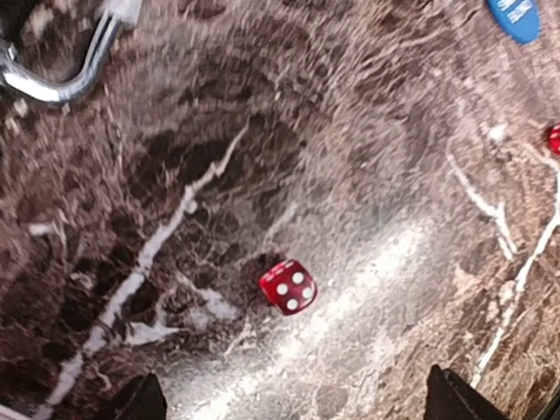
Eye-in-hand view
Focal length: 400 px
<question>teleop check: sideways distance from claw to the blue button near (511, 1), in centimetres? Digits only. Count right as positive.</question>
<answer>13.6</answer>
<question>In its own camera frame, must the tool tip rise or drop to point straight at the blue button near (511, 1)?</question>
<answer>up</answer>
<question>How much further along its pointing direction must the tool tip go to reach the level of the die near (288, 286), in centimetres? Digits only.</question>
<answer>5.0</answer>
